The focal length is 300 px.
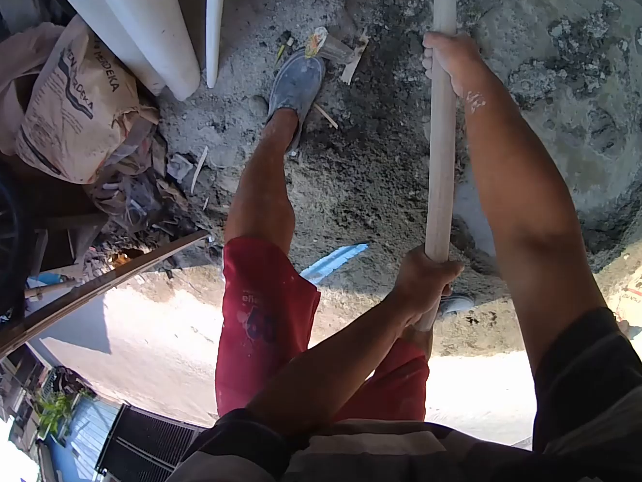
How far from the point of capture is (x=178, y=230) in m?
1.194

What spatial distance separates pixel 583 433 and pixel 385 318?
0.901ft

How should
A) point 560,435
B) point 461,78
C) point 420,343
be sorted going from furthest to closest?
point 420,343 > point 461,78 > point 560,435

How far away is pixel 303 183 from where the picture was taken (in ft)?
2.750

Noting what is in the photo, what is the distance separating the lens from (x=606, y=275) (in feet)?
2.846

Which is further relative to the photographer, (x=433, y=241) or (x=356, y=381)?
(x=433, y=241)

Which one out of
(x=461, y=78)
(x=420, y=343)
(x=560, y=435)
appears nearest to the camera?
(x=560, y=435)

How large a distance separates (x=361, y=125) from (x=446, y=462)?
73.3 centimetres

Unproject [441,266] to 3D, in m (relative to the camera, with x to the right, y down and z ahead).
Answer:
(0.162, 0.035, 0.379)

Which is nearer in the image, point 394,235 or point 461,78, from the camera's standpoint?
point 461,78

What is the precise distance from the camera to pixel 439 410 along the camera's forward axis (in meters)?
1.841

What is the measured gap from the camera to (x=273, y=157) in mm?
553

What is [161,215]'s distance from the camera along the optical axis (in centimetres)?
108.7

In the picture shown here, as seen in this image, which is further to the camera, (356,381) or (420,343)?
(420,343)

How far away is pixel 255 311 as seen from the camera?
39.3cm

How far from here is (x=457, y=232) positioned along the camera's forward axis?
29.81 inches

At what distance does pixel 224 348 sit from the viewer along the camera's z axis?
15.86 inches

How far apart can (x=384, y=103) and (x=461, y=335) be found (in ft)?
3.714

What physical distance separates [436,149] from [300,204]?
0.576 m

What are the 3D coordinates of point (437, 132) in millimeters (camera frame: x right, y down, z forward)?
(158, -153, 376)

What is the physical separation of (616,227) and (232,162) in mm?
1193

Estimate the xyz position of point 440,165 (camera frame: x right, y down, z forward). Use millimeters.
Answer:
(161, -105, 376)

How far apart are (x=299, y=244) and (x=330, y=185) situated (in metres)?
0.316
